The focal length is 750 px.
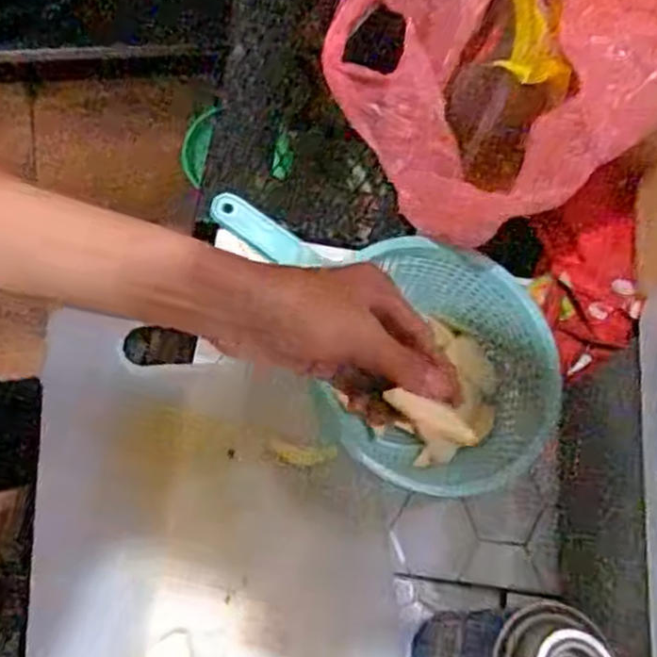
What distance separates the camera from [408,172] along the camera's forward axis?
55.3 centimetres

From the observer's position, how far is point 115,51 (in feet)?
2.312

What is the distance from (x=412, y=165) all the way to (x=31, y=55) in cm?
39.9

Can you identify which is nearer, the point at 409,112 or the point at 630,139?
the point at 630,139

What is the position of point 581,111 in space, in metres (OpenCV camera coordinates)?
(0.144, -0.124, 0.421)

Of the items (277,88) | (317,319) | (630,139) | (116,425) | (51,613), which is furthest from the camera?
(277,88)

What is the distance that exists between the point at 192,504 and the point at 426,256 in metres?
0.254

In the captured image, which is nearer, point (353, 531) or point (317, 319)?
point (317, 319)

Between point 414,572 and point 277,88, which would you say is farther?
point 277,88

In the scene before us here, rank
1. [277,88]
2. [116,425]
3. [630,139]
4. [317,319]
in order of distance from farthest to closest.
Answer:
[277,88]
[116,425]
[630,139]
[317,319]

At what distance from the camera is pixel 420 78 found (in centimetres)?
53.5

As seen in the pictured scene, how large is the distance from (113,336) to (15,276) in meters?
0.232

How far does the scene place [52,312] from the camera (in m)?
0.564

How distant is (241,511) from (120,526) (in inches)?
3.46

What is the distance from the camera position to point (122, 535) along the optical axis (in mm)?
547

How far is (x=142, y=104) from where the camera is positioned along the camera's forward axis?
709 mm

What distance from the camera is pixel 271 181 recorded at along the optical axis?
0.716 meters

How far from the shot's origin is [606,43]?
41.2 cm

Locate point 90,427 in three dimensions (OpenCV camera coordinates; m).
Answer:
(-0.180, 0.074, 0.566)

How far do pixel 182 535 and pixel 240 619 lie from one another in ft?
0.230

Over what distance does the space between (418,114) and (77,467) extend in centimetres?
36.2

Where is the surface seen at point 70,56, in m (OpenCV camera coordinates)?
(-0.257, -0.271, 0.705)

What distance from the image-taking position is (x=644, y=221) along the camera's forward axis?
577 mm
